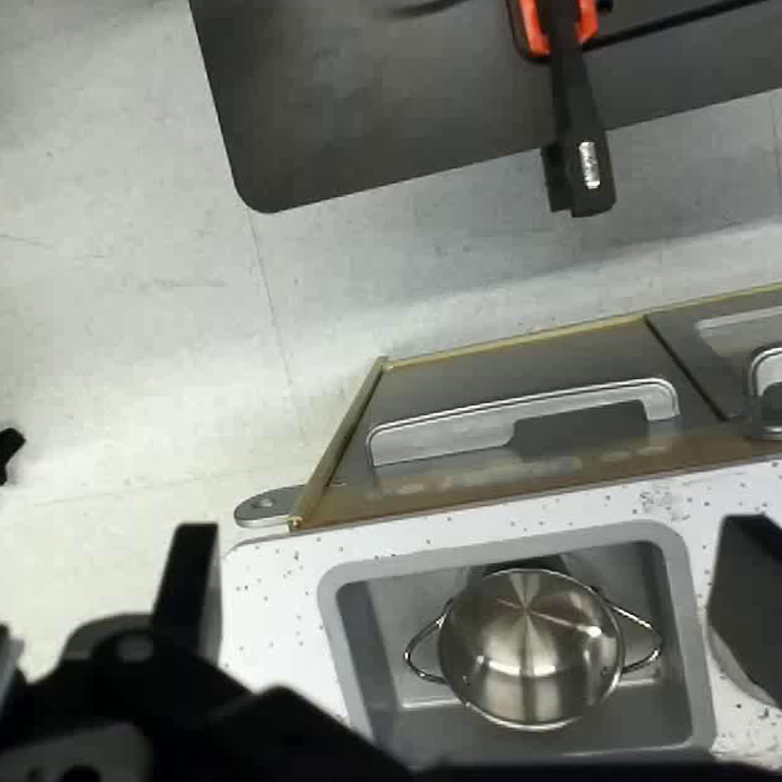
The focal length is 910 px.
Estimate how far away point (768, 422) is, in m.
0.63
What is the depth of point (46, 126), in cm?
124.8
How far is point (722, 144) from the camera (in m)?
1.06
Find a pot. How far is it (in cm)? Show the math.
Pixel: (531, 649)
Endpoints: (451, 596), (605, 696)
Size in the image = √((605 − 451)² + (696 − 596)²) = 184 px
Physical size ≈ 13.2 cm
Depth = focal length × physical size ÷ size in the image = 910 × 13.2 ÷ 184 = 65.3 cm
